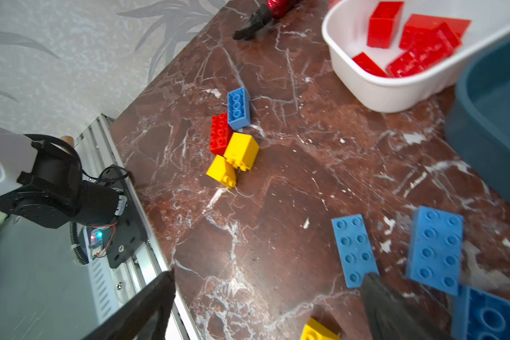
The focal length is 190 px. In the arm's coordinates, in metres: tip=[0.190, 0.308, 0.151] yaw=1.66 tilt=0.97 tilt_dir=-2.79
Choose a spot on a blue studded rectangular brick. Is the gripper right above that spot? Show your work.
Blue studded rectangular brick: at (486, 316)
Spot straight below the gripper: (307, 275)
Error right in the image ~ 0.135 m
Error up in the image ~ -0.026 m
Image right, in the arm's axes = (cos(yaw), sin(yaw)) = (cos(1.66), sin(1.66)) = (-0.089, 0.996)
Image up, in the arm's axes = (-sin(yaw), cos(yaw)) = (-0.996, -0.089)
Move = error right * image right + error up * image up = 0.135 * (-0.089, 0.996) + (-0.026) * (-0.996, -0.089) = (0.014, 0.137) m
New position = tip + move = (0.190, 0.308) + (0.014, 0.137) = (0.204, 0.445) m
Length of the move = sqrt(0.014**2 + 0.137**2) = 0.138 m
Lined up (within 0.02 m)? 0.138 >= 0.02, so no
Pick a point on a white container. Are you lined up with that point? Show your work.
White container: at (394, 92)
Spot straight below the gripper: (307, 275)
Error right in the image ~ 0.116 m
Error up in the image ~ 0.161 m
Image right, in the arm's axes = (cos(yaw), sin(yaw)) = (cos(1.66), sin(1.66)) = (-0.089, 0.996)
Image up, in the arm's axes = (-sin(yaw), cos(yaw)) = (-0.996, -0.089)
Move = error right * image right + error up * image up = 0.116 * (-0.089, 0.996) + 0.161 * (-0.996, -0.089) = (-0.171, 0.101) m
New position = tip + move = (0.190, 0.308) + (-0.171, 0.101) = (0.019, 0.409) m
Length of the move = sqrt((-0.171)**2 + 0.101**2) = 0.199 m
Lined up (within 0.02 m)? 0.199 >= 0.02, so no
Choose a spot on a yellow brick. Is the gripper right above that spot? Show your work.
Yellow brick: at (242, 147)
Spot straight below the gripper: (307, 275)
Error right in the image ~ -0.070 m
Error up in the image ~ 0.150 m
Image right, in the arm's axes = (cos(yaw), sin(yaw)) = (cos(1.66), sin(1.66)) = (-0.089, 0.996)
Image up, in the arm's axes = (-sin(yaw), cos(yaw)) = (-0.996, -0.089)
Move = error right * image right + error up * image up = -0.070 * (-0.089, 0.996) + 0.150 * (-0.996, -0.089) = (-0.143, -0.083) m
New position = tip + move = (0.190, 0.308) + (-0.143, -0.083) = (0.047, 0.225) m
Length of the move = sqrt((-0.143)**2 + (-0.083)**2) = 0.165 m
Lined up (within 0.02 m)? 0.165 >= 0.02, so no
